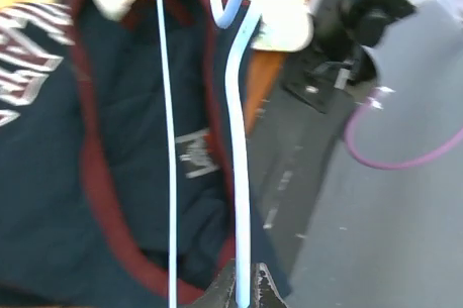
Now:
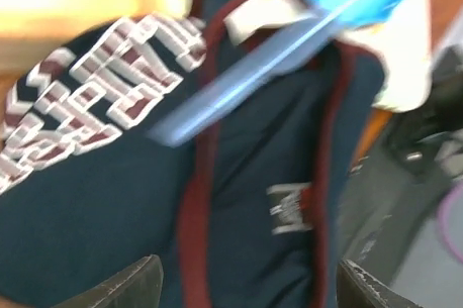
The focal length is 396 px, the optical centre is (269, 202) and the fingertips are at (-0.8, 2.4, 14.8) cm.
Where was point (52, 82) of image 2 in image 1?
out of view
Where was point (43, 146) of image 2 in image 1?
out of view
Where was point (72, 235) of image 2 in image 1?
out of view
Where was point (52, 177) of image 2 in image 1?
out of view
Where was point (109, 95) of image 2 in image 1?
out of view
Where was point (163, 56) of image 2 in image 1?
[38, 40]
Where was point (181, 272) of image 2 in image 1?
[97, 219]
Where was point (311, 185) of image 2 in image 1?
[210, 130]
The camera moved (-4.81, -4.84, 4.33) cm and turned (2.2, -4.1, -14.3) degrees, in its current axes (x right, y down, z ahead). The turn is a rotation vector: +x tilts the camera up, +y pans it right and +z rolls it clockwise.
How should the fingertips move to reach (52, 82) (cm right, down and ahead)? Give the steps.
Same point in image 1: out of view, so can't triangulate
Depth ~ 24.8 cm
Right of the camera ~ -13.8 cm
Down from the camera ~ -7.6 cm
Offset = (right, down, depth) - fingertips = (-13.8, -7.6, 24.8) - (-0.8, 2.4, 14.8) = (-13.0, -10.0, 10.0) cm
Between the fingers? no
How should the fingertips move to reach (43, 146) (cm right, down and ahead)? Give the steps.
Same point in image 1: out of view, so can't triangulate
Depth ~ 23.2 cm
Right of the camera ~ -13.4 cm
Down from the camera ~ -3.3 cm
Offset = (right, down, depth) - fingertips = (-13.4, -3.3, 23.2) - (-0.8, 2.4, 14.8) = (-12.6, -5.7, 8.4) cm
Between the fingers? no
